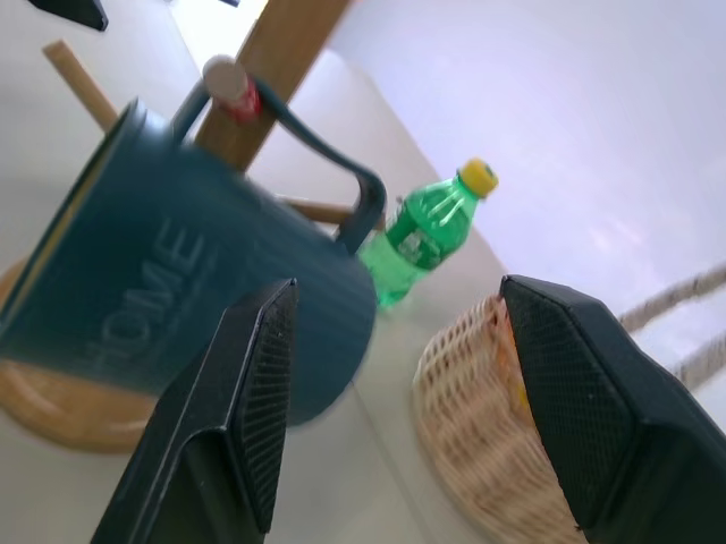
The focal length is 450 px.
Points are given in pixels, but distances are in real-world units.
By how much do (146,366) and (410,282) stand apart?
27.0 centimetres

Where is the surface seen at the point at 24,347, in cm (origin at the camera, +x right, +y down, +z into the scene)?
(-8.7, 2.0, 11.6)

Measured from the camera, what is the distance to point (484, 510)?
30.2cm

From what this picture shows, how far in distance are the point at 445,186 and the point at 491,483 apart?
219 mm

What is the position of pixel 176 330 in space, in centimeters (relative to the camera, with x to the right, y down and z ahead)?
(-5.1, 1.6, 12.5)

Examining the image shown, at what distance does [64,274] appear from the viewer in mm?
109

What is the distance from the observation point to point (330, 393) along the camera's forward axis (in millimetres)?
172

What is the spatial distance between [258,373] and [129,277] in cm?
6.5

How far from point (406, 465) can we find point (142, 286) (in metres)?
0.26

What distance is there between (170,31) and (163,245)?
52.0 centimetres

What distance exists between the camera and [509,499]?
0.29m

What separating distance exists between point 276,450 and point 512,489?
0.26m

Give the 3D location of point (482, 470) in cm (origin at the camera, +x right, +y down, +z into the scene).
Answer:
(8.4, 13.3, 29.6)

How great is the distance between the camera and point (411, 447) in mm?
334

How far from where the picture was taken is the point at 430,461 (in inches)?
13.01

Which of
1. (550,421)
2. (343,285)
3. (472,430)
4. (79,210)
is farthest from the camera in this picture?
(472,430)

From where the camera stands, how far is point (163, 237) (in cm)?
11.8

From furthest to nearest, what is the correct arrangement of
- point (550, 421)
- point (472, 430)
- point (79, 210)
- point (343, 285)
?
point (472, 430) → point (343, 285) → point (79, 210) → point (550, 421)

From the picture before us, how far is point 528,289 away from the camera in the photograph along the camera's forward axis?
0.296 feet

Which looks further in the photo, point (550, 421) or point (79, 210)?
point (79, 210)

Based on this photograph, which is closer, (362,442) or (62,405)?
(62,405)

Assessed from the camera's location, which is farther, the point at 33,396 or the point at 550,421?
the point at 33,396

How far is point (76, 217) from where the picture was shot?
10.6 cm
